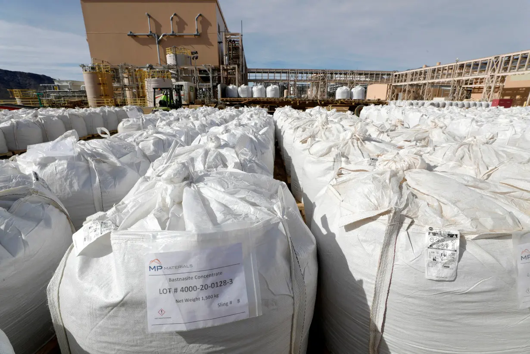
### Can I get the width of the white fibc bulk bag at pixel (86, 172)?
0.98 m

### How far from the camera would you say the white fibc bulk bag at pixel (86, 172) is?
2.35 m

